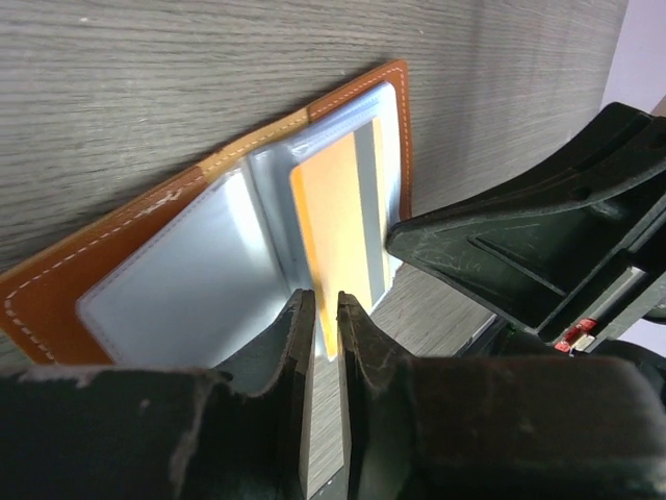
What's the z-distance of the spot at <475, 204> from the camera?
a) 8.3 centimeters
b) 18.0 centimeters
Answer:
b) 18.0 centimeters
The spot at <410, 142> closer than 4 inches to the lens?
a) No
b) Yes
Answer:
a) No
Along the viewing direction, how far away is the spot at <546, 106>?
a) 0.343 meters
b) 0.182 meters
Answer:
a) 0.343 meters
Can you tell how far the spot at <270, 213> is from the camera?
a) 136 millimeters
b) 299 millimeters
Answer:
a) 136 millimeters
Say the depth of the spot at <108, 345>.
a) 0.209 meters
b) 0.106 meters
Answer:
b) 0.106 meters
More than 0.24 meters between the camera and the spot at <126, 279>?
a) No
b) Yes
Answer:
a) No
